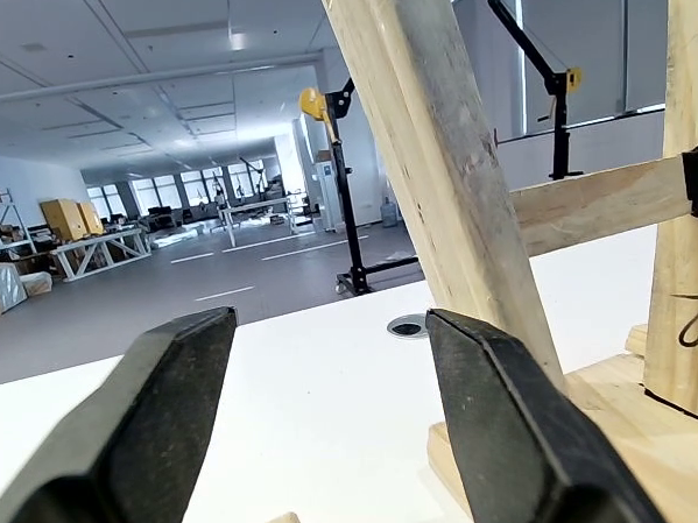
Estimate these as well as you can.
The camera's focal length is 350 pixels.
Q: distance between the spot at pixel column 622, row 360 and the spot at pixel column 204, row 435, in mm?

About 237 mm.

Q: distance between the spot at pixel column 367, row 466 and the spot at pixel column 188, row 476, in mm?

About 155 mm.

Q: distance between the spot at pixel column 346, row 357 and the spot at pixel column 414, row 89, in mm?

About 262 mm.

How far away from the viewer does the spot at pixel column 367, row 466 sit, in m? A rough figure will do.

About 0.20 m.

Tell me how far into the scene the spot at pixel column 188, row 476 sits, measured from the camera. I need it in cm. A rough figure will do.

About 7 cm.

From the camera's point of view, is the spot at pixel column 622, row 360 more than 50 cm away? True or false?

False.

